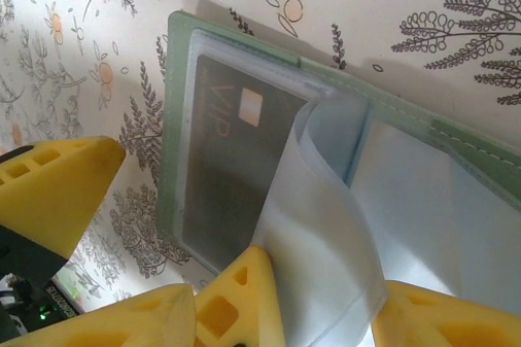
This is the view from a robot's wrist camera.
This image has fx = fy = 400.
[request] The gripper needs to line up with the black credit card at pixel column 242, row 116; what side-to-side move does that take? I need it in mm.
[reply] 13 mm left
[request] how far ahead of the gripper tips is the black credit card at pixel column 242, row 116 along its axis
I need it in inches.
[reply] around 2.2 in
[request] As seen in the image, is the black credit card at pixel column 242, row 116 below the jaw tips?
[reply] no
